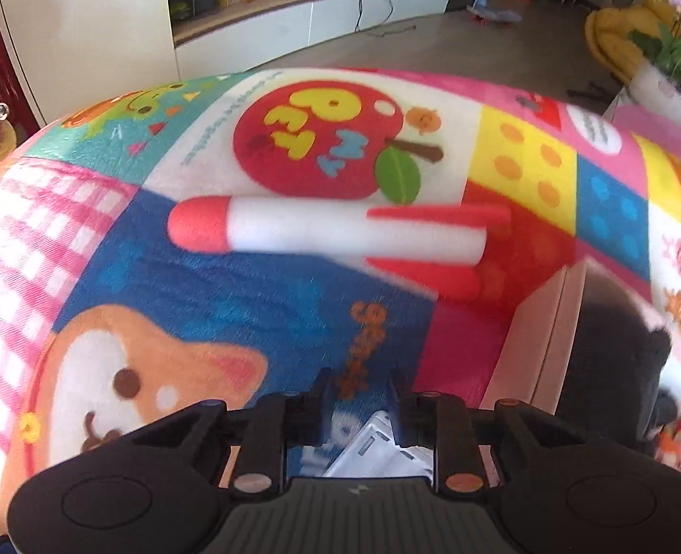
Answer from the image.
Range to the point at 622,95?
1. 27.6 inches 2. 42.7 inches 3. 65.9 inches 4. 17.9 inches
1. 27.6 inches
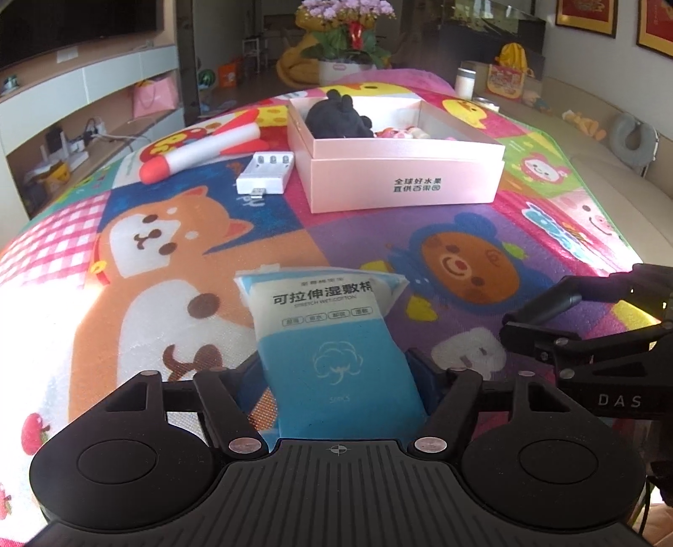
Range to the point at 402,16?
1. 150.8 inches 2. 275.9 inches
1. 150.8 inches
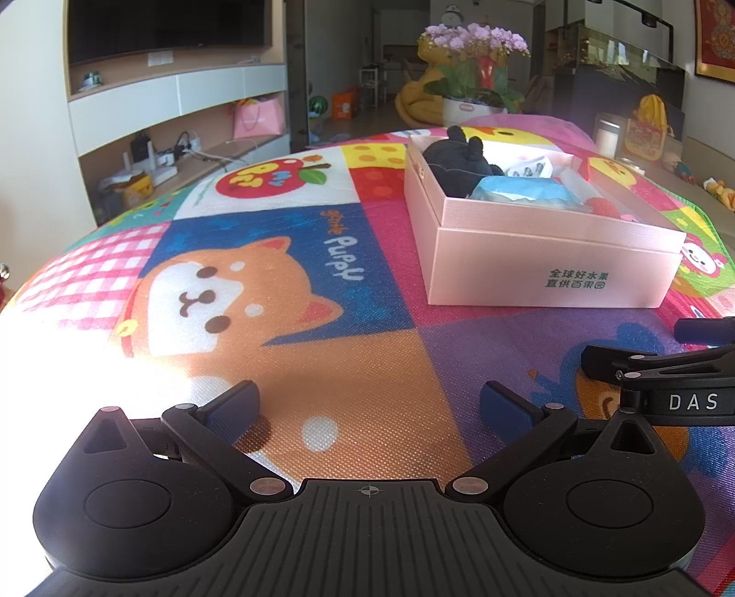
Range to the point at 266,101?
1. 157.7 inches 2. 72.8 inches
2. 72.8 inches
